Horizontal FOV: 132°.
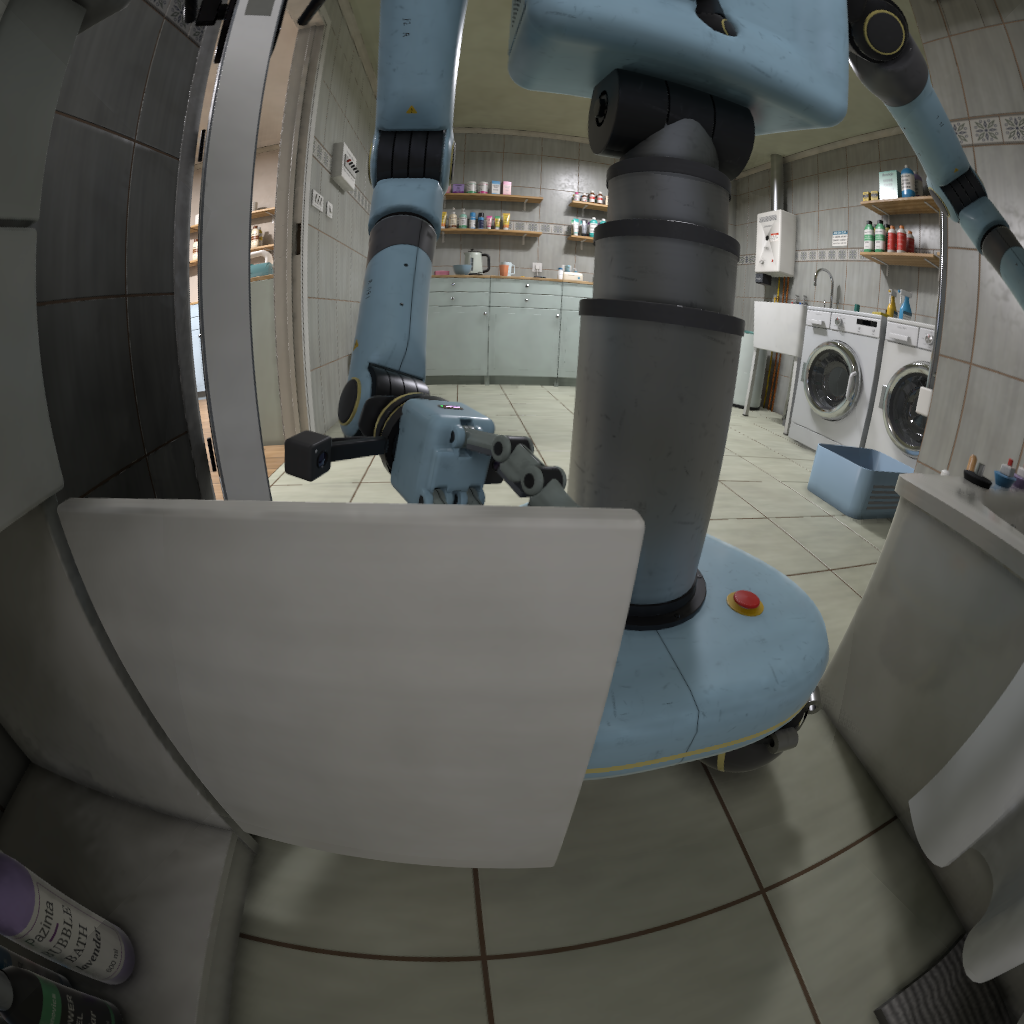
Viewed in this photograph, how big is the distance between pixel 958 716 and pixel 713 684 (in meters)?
0.41

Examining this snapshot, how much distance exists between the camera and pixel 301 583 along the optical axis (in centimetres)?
18.8

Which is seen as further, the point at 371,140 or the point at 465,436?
the point at 371,140

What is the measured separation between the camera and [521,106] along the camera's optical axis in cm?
236.9

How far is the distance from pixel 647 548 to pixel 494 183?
147.21 inches

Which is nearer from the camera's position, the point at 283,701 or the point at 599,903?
the point at 283,701

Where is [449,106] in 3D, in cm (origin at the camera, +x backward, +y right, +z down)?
(-32.9, -6.6, -43.0)

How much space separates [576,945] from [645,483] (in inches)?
19.38

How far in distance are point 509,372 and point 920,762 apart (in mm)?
3343

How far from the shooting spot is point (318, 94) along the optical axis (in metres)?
1.17

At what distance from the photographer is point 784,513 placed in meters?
1.34

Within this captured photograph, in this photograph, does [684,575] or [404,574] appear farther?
[684,575]

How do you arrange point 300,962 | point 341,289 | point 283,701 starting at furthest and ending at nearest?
point 341,289, point 300,962, point 283,701

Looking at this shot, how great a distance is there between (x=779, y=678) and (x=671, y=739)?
12.9 cm

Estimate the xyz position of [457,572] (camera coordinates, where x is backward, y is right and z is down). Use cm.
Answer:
(-18.6, -2.3, 2.6)

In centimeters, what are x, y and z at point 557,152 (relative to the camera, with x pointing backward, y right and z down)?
(-297.8, 39.7, -313.6)

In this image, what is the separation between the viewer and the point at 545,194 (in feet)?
10.34

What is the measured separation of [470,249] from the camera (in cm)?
331.2

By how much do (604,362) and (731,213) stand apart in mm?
4560

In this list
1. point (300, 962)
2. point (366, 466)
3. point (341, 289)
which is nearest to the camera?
point (300, 962)

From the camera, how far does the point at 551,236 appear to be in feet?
10.92

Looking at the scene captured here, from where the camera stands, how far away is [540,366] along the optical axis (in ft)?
10.91

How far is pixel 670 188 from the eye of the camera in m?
0.29
